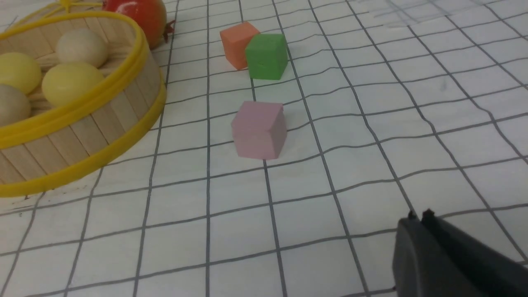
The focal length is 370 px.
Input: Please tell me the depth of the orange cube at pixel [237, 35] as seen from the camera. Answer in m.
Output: 0.413
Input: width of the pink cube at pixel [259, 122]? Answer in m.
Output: 0.047
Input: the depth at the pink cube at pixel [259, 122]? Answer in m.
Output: 0.306
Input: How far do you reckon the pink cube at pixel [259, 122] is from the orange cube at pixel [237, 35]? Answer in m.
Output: 0.152
